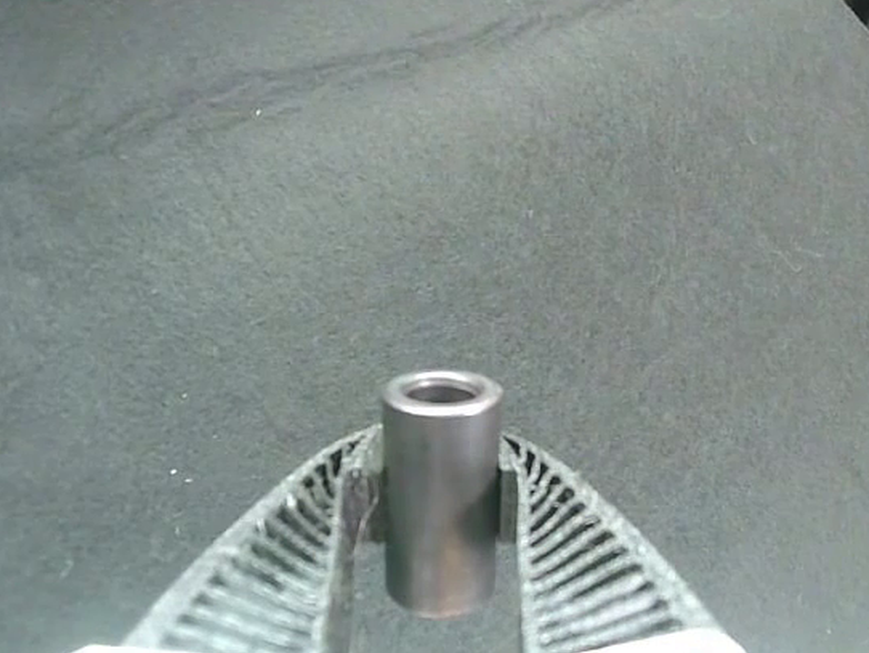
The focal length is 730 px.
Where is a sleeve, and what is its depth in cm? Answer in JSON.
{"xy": [440, 490], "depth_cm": 11.5}
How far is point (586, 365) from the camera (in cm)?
22.6
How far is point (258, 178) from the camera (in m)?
0.220
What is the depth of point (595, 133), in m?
0.275
